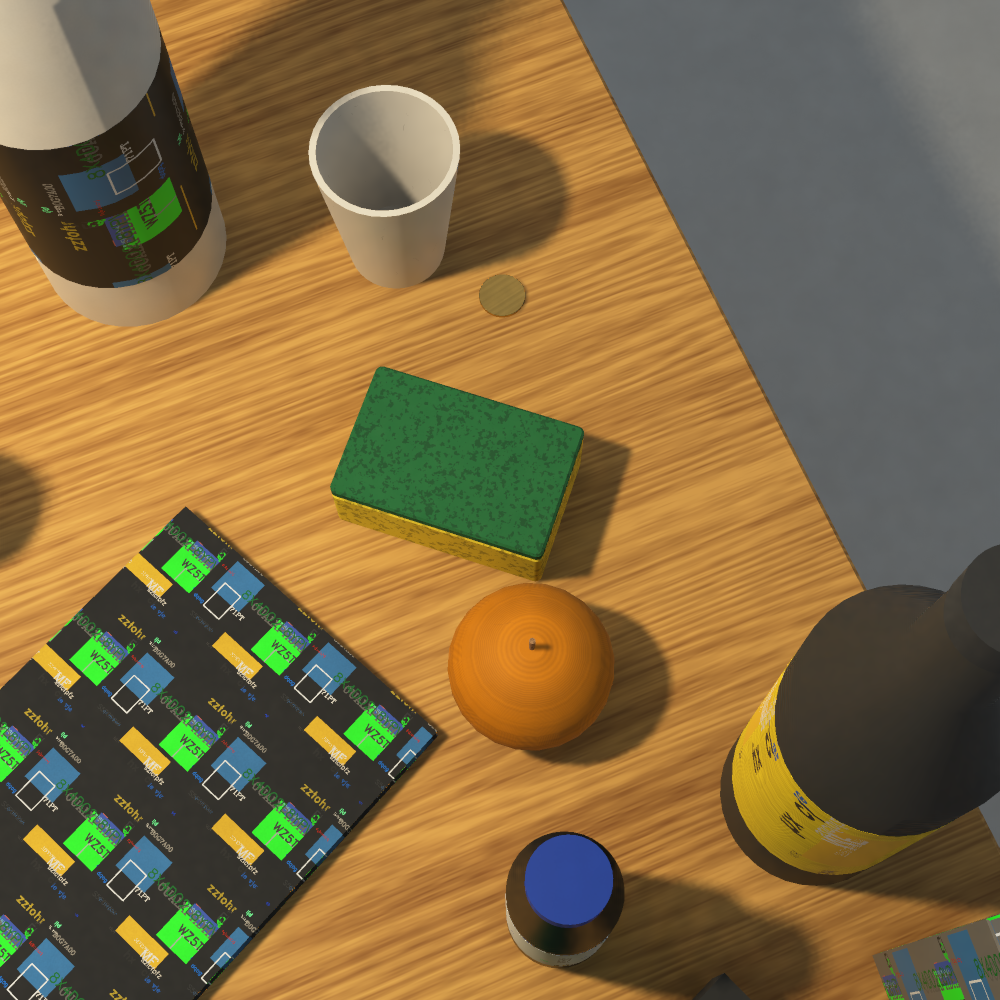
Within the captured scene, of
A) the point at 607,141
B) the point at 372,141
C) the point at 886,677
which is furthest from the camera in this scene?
the point at 607,141

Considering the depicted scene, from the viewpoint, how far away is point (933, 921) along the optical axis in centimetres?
66.9

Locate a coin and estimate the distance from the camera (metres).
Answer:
(502, 295), 0.763 metres

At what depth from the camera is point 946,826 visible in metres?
0.682

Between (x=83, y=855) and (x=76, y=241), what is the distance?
0.257 m

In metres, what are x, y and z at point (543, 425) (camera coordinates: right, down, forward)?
(0.019, -0.032, 0.701)

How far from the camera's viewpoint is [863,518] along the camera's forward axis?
147.9 centimetres

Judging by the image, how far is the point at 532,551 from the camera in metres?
0.682

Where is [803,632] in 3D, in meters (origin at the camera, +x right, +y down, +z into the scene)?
(0.134, 0.058, 0.710)

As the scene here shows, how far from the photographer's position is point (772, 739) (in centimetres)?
55.1

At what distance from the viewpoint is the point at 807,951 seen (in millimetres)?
665

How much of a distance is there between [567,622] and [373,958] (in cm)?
16.1

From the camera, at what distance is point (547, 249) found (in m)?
0.774

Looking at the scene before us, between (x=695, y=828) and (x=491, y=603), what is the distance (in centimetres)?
13.1

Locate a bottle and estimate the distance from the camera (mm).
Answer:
(873, 731), 478 mm

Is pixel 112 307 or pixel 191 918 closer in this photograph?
pixel 191 918

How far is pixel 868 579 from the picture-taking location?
1.459 metres

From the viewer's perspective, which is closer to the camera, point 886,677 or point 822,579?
point 886,677

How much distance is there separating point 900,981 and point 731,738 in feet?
0.397
